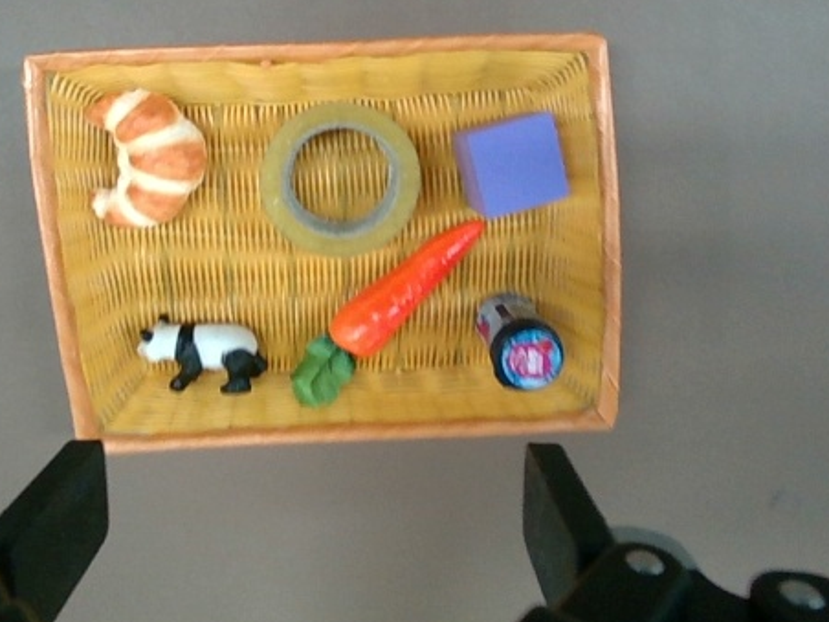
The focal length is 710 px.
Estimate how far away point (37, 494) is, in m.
0.125
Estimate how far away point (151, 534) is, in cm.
58.9
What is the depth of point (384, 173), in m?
0.550
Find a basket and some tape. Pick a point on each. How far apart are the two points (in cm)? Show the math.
Basket: at (213, 265), depth ≈ 55.4 cm
Tape: at (336, 237), depth ≈ 50.8 cm
Gap across the image ≈ 10.0 cm
Depth gap = 55.4 − 50.8 = 4.6 cm
Distance = √(gap across the image² + depth gap²) = √(10.0² + 4.6²) = 11.0 cm
